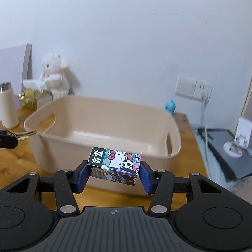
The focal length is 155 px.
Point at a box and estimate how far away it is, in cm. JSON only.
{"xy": [114, 164], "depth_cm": 13.1}
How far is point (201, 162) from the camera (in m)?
0.391
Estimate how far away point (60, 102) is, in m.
0.397
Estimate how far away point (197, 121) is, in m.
0.696
